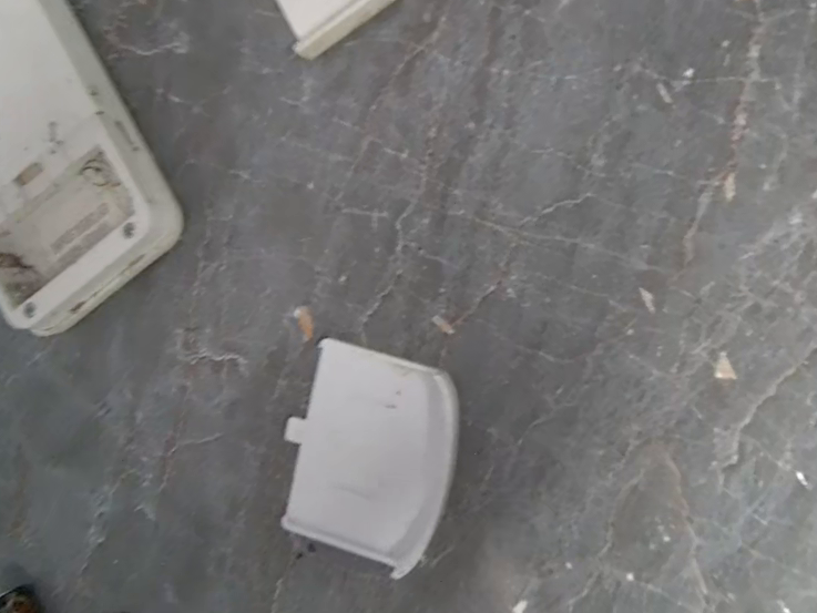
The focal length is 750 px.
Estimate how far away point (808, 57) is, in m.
0.184
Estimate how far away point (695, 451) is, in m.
0.184
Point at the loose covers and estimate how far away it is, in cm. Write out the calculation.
Location: (374, 450)
Endpoints: (341, 548), (397, 358)
Span in pixels = sqrt((397 - 341)^2 + (548 - 358)^2) = 198 px
True span: about 4.9 cm
Distance = focal length * true span / span in pixels = 750 * 4.9 / 198 = 18.6 cm
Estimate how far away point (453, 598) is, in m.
0.193
